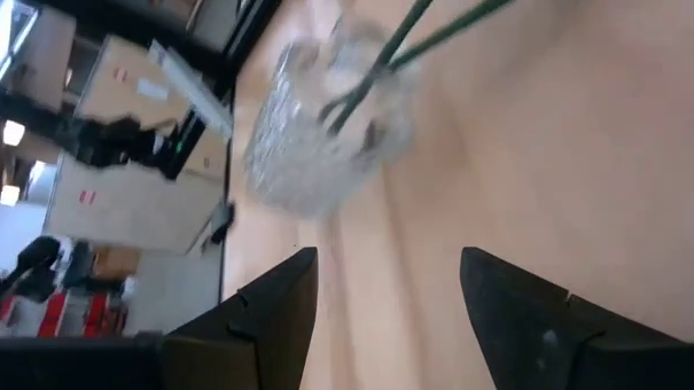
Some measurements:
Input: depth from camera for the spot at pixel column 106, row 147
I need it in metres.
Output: Maybe 0.629 m.
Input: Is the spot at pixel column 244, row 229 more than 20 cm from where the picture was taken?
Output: yep
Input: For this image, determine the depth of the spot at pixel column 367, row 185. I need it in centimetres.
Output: Roughly 21.4 cm from the viewpoint.
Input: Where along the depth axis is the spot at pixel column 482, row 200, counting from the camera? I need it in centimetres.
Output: The spot at pixel column 482, row 200 sits about 14.9 cm away.
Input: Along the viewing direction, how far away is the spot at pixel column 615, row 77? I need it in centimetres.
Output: Looks like 11.9 cm.
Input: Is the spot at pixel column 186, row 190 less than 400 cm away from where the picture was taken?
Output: yep
